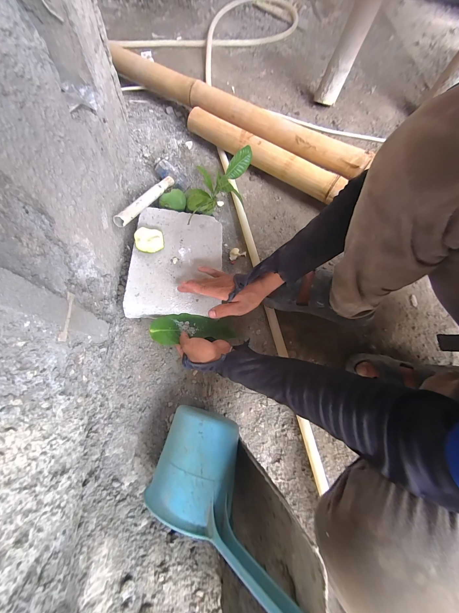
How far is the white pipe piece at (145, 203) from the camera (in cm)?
55.1
